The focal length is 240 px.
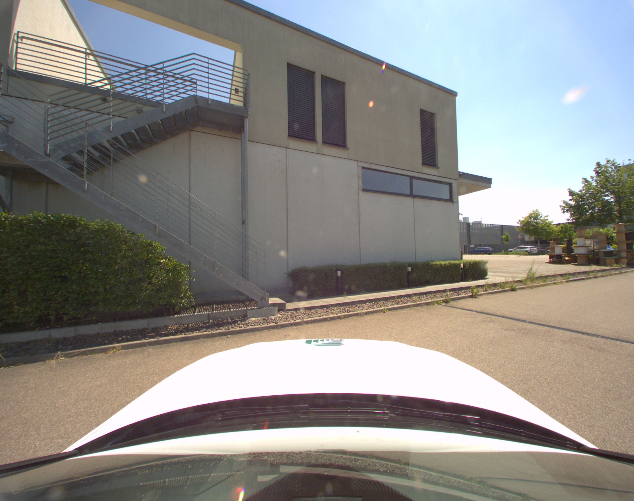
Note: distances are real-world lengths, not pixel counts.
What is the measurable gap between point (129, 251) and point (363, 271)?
5.99 m

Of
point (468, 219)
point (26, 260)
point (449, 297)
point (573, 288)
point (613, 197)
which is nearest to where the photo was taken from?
point (26, 260)

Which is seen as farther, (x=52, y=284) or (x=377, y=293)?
(x=377, y=293)

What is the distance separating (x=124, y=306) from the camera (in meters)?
4.29

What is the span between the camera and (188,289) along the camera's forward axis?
192 inches

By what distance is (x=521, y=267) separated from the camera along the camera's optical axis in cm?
1660

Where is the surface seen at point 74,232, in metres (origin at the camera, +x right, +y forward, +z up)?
(-4.10, 3.94, 0.28)

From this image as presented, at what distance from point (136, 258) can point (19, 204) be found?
3.64 metres

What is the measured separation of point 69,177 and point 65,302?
81.4 inches

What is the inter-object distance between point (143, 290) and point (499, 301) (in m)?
8.70

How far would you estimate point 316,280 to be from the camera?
705cm

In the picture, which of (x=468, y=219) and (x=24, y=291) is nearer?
(x=24, y=291)

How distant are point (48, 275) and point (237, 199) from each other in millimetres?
4366

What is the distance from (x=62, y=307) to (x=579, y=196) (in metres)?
39.6

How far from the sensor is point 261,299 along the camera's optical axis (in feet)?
17.4

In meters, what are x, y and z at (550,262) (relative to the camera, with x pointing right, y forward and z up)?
(18.56, 19.24, -1.10)

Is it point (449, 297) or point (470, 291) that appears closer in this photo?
point (449, 297)

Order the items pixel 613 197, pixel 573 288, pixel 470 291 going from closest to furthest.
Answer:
pixel 470 291 < pixel 573 288 < pixel 613 197

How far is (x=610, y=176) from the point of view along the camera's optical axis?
25.1 metres

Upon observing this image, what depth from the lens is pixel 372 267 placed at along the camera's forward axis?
7920mm

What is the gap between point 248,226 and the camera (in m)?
7.23

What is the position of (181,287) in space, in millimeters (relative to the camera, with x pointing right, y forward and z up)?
(-2825, 4803, -769)

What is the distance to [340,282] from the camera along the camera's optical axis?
24.9 feet
